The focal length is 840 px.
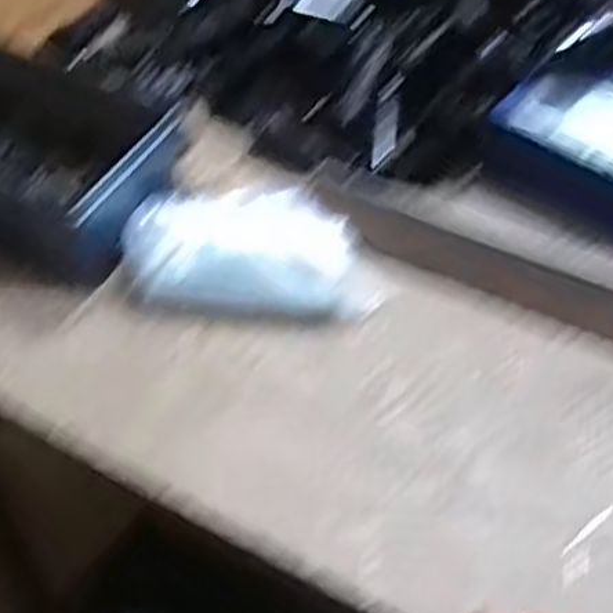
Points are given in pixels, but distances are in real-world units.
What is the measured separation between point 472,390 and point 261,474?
0.371 ft

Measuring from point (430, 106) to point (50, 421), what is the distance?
279 mm

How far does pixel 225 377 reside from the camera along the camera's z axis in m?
0.41

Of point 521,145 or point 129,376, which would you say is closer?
point 129,376

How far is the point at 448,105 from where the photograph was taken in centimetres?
49.3

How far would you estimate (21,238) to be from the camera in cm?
44.0

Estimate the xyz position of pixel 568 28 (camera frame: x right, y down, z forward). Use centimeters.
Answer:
(15.4, -16.4, 49.6)

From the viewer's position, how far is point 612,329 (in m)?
0.44

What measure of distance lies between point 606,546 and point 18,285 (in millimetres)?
304

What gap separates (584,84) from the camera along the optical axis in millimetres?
495

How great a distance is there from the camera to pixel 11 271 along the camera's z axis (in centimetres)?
43.3

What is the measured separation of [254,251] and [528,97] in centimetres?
19.5

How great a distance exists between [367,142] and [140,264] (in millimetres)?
160

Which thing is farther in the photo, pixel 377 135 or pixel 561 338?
pixel 377 135

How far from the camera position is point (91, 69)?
0.53 m

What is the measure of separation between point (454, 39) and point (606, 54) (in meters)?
0.09

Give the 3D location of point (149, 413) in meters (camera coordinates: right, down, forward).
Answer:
(-0.073, 0.050, 0.391)

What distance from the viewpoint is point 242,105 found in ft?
1.68

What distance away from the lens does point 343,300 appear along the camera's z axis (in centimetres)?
42.8

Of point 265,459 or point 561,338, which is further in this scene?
point 561,338

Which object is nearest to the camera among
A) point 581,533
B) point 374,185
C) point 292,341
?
point 581,533

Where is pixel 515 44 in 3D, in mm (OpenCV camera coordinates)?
(124, -155, 496)

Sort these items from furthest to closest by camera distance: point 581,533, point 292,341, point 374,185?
point 374,185, point 292,341, point 581,533
